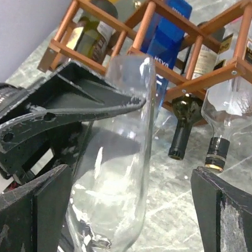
After a 60 cm push forward along its pointing axis, is the end effector still shy of the blue bottle at column 169, row 35? Yes or no? No.
To grab the blue bottle at column 169, row 35, do I steer left or right? I'm going with right.
Is the dark bottle at column 184, row 116 beyond where the jaws end up after a 47 cm advance along their pointing direction? Yes or no? No.
How far is the rack at column 233, row 70 from the end of the gripper fingers? Roughly 25.0 cm.
teleop check: sideways distance from claw to the dark bottle at column 184, row 116? Looks like 8.6 cm to the right.
